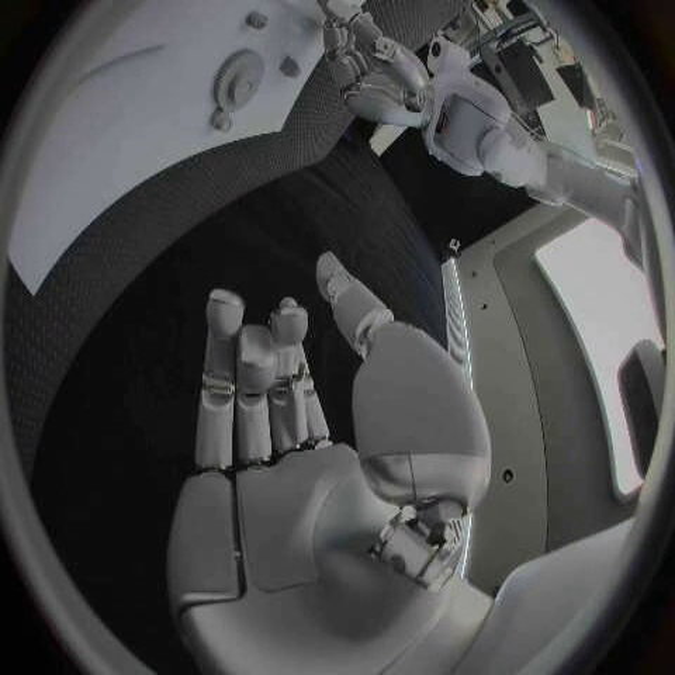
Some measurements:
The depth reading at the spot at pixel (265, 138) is 0.8ft.
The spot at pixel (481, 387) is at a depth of 4.4ft.
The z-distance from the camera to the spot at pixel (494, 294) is 5.2ft.
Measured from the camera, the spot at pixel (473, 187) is 5.8ft away.
